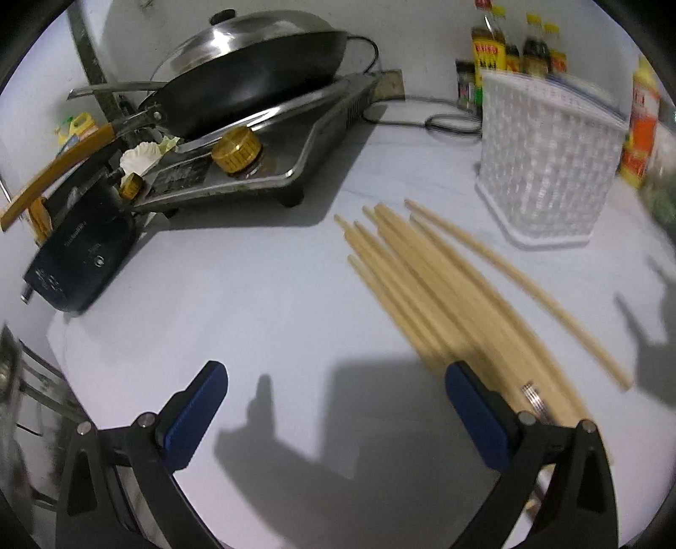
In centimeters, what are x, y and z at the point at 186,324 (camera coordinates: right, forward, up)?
(-12.4, 19.1, -3.0)

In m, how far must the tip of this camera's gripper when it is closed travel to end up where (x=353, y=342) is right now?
0.02

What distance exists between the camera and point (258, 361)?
156 mm

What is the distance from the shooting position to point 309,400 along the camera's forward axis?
13.5cm

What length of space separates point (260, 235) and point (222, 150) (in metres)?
0.09

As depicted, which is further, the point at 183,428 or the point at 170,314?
the point at 170,314

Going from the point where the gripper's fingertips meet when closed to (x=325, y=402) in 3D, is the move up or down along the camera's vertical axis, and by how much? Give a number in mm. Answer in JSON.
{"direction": "down", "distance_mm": 27}

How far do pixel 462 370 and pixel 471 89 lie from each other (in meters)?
0.50

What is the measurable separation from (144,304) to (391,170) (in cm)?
30.5

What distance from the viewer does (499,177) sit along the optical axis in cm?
16.1

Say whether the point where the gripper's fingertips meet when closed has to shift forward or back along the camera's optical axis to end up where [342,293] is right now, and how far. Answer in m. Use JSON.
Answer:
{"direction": "forward", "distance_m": 0.043}

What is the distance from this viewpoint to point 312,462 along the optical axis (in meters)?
0.11

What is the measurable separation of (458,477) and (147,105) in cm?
41.2

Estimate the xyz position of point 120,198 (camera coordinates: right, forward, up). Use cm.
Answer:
(-32.3, 27.3, 13.6)

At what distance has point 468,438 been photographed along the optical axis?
101 millimetres

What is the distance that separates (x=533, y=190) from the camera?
0.405 feet

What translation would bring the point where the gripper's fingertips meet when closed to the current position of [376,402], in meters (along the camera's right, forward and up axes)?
(0.022, -0.004, -0.025)

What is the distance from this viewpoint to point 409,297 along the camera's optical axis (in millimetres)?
156

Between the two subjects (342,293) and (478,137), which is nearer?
(342,293)

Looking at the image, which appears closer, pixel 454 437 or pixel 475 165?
pixel 454 437

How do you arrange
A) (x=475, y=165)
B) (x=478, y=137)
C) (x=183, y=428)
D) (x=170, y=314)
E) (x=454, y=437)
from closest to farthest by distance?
(x=183, y=428) < (x=454, y=437) < (x=170, y=314) < (x=475, y=165) < (x=478, y=137)

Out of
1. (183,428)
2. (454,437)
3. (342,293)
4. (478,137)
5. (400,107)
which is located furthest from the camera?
(400,107)

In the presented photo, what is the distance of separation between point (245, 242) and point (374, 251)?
126 mm

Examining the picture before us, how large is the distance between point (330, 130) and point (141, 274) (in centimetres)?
28.2

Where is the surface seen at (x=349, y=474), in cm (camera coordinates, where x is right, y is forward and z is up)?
(0.7, 10.5, -9.3)

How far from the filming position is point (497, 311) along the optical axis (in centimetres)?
13.3

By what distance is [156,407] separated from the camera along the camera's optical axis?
0.15 meters
